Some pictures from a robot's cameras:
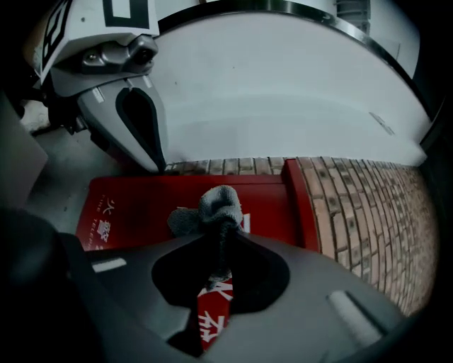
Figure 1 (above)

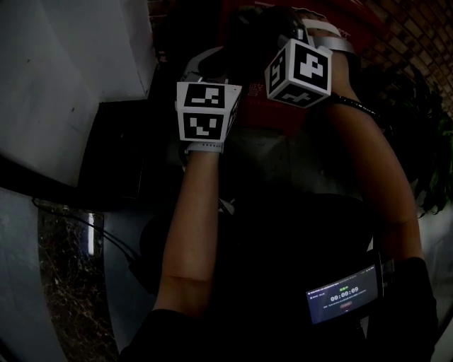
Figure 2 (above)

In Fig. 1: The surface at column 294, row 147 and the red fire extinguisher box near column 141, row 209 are 482 mm apart.
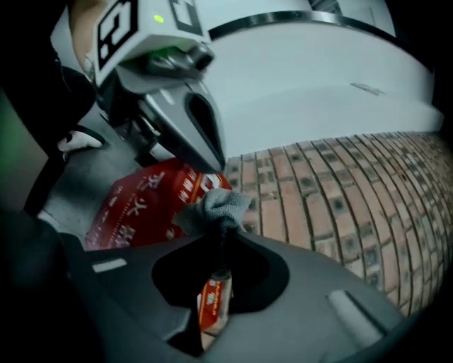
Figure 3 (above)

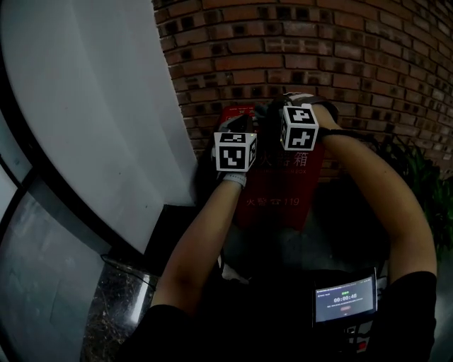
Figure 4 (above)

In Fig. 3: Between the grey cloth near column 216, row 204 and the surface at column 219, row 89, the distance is 446 mm.
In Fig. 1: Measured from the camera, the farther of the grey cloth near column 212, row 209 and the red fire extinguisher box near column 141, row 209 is the red fire extinguisher box.
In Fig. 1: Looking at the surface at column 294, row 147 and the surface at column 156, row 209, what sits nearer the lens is the surface at column 156, row 209.
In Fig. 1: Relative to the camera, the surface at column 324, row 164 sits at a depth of 345 mm.
